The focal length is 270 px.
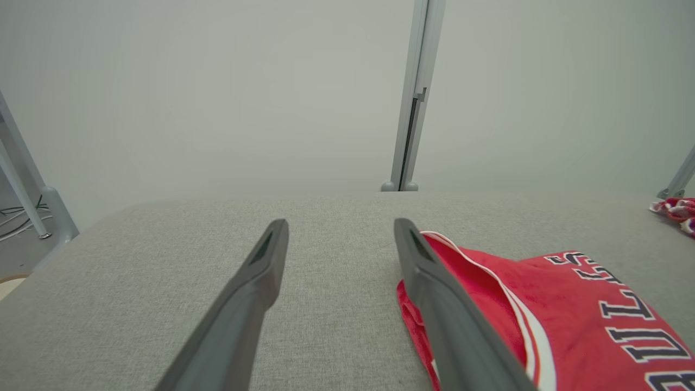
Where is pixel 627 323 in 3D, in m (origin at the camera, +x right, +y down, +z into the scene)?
(0.220, 0.092, 0.196)

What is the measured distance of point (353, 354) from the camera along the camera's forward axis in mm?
201

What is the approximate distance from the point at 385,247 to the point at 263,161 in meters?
0.539

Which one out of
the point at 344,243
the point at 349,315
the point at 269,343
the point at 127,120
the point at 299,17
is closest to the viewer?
the point at 269,343

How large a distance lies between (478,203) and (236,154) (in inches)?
23.97

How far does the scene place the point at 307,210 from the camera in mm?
395

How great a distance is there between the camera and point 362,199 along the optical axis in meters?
0.432

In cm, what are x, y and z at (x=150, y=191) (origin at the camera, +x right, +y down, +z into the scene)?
(-56.6, -4.5, 74.3)

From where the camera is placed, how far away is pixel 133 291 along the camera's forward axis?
0.248 metres

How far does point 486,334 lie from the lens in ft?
0.198

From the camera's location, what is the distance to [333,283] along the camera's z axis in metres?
0.260

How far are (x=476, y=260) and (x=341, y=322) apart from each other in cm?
13.4

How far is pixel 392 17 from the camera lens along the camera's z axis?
0.600m

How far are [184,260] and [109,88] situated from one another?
0.607m

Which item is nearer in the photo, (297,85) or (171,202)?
(171,202)

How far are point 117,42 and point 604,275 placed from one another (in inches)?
36.42

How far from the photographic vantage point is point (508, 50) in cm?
65.1

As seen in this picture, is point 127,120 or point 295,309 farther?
point 127,120

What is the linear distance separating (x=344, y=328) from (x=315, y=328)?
0.078 feet

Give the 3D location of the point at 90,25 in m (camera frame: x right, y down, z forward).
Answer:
(-0.563, -0.397, 0.536)

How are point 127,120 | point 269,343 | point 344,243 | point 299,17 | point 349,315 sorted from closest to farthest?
point 269,343 → point 349,315 → point 344,243 → point 299,17 → point 127,120

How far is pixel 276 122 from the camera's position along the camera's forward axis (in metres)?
0.689
